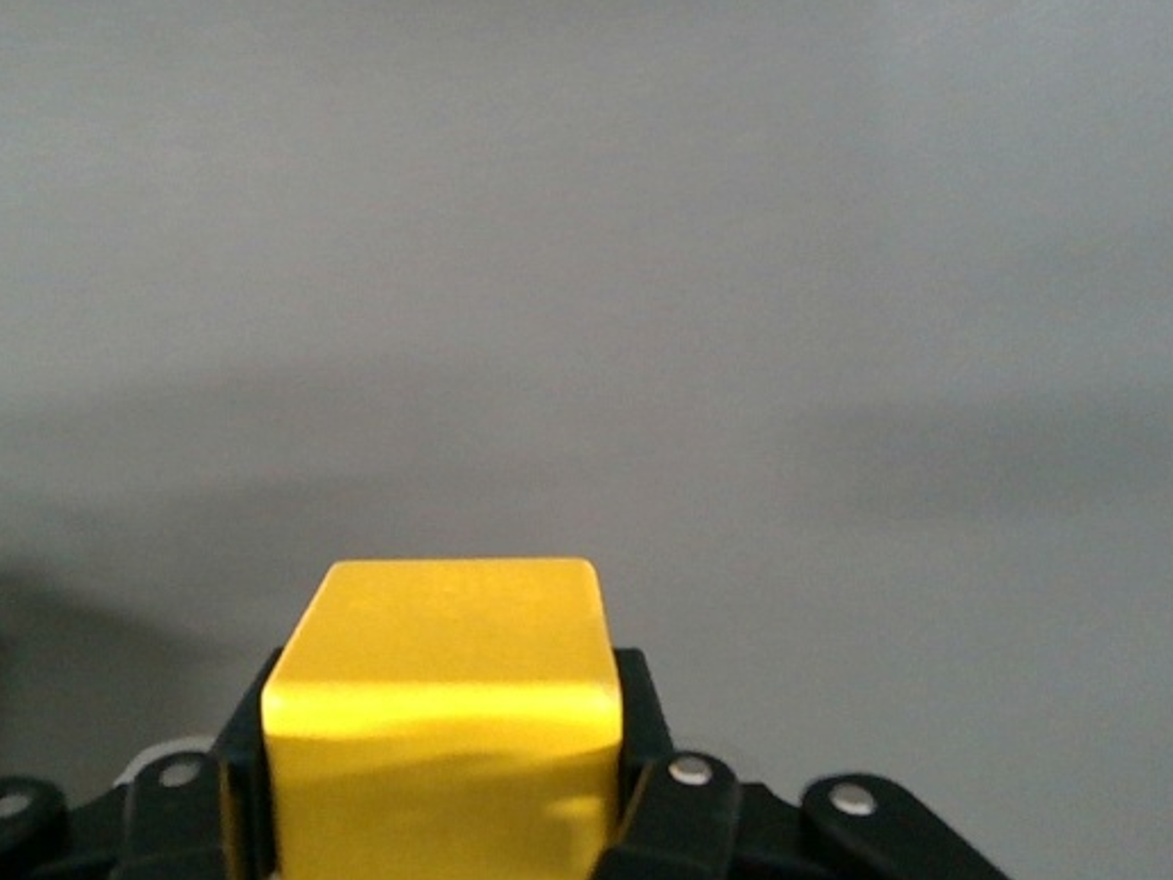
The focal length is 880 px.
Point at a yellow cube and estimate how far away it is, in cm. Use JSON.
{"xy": [442, 699], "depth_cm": 11.9}
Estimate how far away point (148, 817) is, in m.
0.105
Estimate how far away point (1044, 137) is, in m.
0.370
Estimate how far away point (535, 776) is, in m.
0.119
